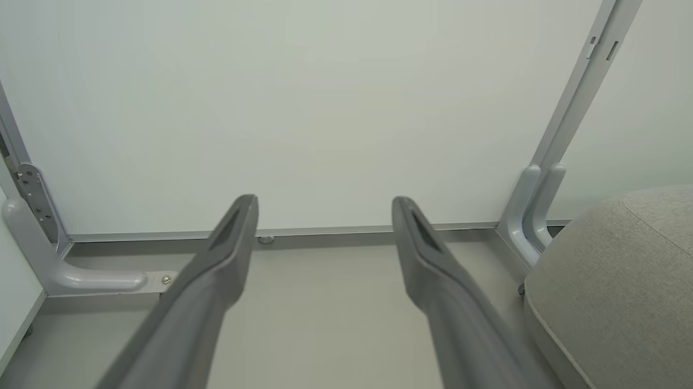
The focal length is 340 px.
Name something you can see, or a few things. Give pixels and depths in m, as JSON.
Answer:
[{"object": "seat", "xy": [652, 296], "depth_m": 0.416}]

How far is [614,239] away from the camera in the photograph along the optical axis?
1.551 ft

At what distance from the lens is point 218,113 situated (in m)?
0.537

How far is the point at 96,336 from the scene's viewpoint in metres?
0.534

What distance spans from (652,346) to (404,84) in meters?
0.483

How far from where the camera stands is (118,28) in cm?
43.4

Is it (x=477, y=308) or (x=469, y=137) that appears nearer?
(x=477, y=308)

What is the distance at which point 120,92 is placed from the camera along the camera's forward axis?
18.92 inches

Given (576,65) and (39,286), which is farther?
(576,65)

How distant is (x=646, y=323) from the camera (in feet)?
1.366

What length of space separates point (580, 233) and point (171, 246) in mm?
759

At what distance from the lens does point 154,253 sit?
0.692 meters

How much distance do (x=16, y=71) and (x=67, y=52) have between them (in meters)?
0.084

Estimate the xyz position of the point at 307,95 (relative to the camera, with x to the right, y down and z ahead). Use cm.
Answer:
(-6.4, -16.6, 55.7)

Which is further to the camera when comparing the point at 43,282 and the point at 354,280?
the point at 354,280

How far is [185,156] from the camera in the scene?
56.5 centimetres

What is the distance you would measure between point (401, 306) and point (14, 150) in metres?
0.741

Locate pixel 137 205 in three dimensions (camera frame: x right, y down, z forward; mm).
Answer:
(-391, 20, 597)
